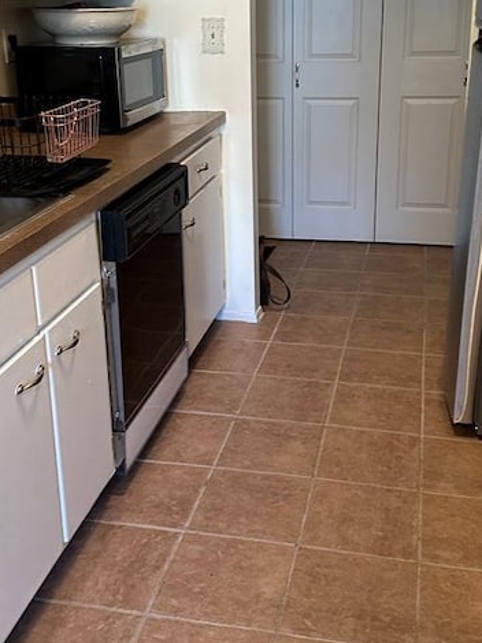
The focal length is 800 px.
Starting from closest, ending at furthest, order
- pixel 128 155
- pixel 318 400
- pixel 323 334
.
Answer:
1. pixel 128 155
2. pixel 318 400
3. pixel 323 334

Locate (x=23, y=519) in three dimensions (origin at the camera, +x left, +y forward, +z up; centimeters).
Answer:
(46, 174, -42)

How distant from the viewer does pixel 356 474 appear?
2.42 metres

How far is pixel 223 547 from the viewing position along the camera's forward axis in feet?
6.99

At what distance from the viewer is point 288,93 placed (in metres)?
4.26

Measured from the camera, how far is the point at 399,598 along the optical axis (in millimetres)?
1953

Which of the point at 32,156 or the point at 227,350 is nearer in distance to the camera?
the point at 32,156

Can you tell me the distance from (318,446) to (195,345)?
2.14 feet

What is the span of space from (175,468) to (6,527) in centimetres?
85

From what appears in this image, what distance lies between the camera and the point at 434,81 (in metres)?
4.05

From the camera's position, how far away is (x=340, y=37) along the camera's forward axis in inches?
161

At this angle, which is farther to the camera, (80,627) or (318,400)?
(318,400)

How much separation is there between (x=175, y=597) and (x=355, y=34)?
311cm

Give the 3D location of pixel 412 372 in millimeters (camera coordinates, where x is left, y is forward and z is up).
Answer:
(-645, 3005, -189)

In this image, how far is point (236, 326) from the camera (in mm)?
3436

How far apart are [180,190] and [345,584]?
125 cm

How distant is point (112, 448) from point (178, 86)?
156 centimetres

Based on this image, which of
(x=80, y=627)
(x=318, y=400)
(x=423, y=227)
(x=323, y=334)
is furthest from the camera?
(x=423, y=227)

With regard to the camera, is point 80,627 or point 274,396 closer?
point 80,627

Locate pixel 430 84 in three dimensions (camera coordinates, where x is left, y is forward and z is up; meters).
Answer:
(-1.00, 4.07, 1.25)

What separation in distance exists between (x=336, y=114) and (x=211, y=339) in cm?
166

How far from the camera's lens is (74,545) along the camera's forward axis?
2157 millimetres

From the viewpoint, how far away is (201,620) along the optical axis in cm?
191
